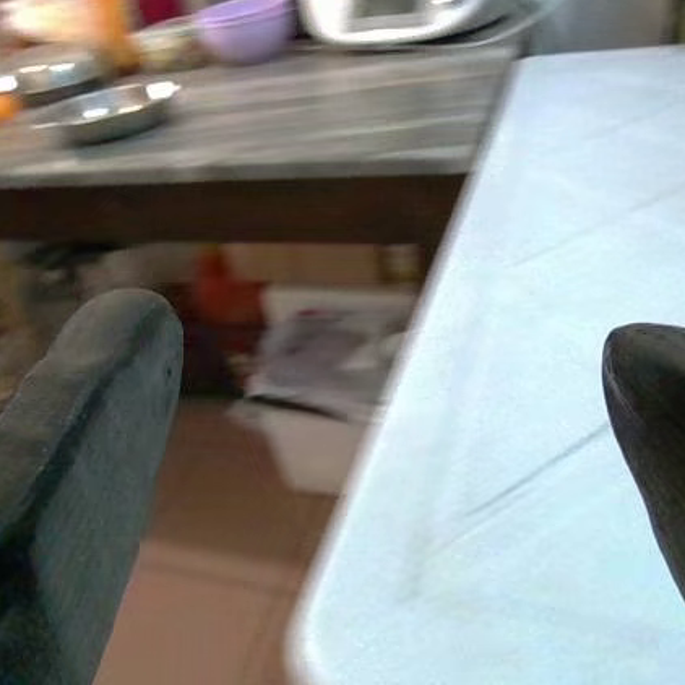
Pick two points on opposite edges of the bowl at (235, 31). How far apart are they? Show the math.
Actual size ≈ 13.3 cm
Edge pixels: (199, 37), (292, 23)
Apparent size = √((292 - 199)² + (37 - 23)²) = 94 px
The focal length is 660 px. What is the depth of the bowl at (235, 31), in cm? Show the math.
Distance = focal length × actual size / apparent size = 660 × 13.3 / 94 = 93.4 cm
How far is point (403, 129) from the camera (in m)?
0.587
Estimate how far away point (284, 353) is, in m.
1.072
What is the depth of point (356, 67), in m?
0.834
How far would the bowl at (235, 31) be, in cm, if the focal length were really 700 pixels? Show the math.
Distance = focal length × actual size / apparent size = 700 × 13.3 / 94 = 99.0 cm
